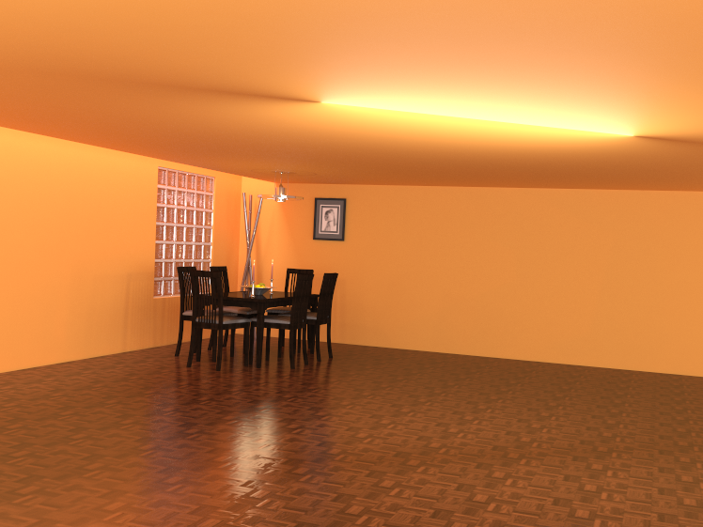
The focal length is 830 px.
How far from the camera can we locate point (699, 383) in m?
7.30

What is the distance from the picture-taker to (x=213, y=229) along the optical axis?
8.88 m

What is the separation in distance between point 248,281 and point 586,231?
146 inches

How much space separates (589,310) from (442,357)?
1.50 metres

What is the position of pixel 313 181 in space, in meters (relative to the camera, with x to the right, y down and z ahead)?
(-0.40, -0.86, 8.82)

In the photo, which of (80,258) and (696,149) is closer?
(696,149)

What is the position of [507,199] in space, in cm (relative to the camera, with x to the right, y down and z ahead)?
(156, -64, 838)

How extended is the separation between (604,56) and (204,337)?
6.63 m

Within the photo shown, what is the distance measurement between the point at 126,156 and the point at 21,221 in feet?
4.67

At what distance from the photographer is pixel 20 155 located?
6.16 metres

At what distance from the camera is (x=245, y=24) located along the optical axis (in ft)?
8.53

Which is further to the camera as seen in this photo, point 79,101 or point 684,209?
point 684,209

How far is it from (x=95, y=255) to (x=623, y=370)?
495 cm

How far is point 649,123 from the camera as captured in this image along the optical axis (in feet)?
13.4

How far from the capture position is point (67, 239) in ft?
21.9

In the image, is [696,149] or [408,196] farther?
[408,196]

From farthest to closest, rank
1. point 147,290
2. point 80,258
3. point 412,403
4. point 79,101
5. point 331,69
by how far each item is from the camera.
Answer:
point 147,290
point 80,258
point 412,403
point 79,101
point 331,69

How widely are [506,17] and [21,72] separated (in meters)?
2.17

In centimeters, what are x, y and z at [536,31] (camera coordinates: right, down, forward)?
(55, -69, 252)

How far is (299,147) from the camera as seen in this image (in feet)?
18.9

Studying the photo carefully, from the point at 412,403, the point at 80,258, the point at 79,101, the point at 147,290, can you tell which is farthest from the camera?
the point at 147,290

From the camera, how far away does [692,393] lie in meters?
6.74

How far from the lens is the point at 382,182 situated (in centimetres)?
851
